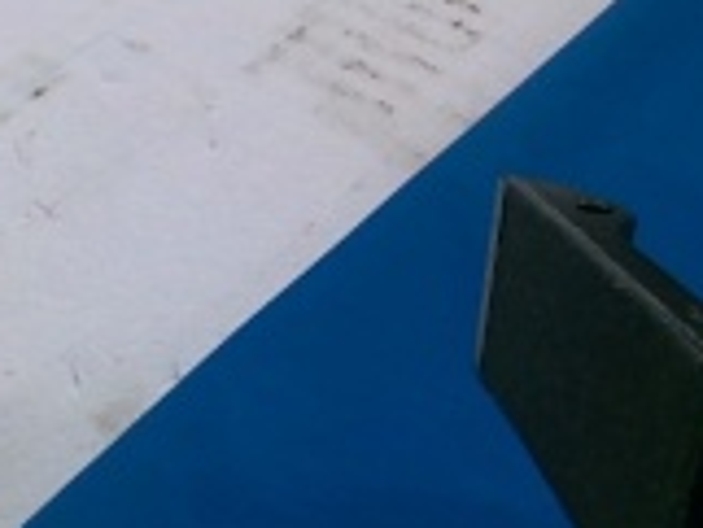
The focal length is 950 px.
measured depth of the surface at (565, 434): 0.101 m
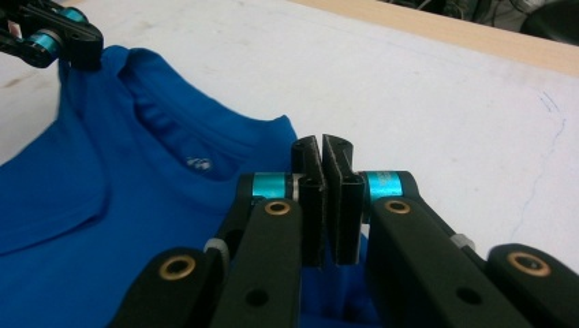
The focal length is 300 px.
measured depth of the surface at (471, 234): 0.159 m
